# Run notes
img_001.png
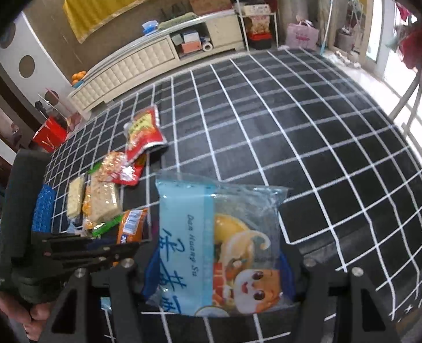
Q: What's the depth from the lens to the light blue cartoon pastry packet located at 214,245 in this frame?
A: 82 millimeters
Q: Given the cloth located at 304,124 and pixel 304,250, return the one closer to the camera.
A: pixel 304,250
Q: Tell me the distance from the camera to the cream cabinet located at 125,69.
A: 1243 millimeters
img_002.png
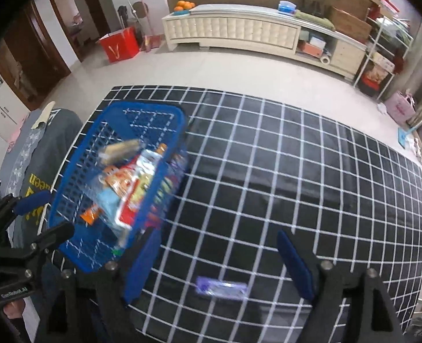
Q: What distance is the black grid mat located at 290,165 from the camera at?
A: 325 millimeters
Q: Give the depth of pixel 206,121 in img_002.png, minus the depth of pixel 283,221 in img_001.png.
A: 220 millimeters
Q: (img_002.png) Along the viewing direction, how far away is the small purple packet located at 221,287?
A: 227 millimeters
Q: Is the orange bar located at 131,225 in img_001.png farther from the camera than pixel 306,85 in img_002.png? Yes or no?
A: no
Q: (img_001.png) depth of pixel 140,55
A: 1175 millimeters
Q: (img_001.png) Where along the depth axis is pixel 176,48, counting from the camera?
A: 1256 millimeters
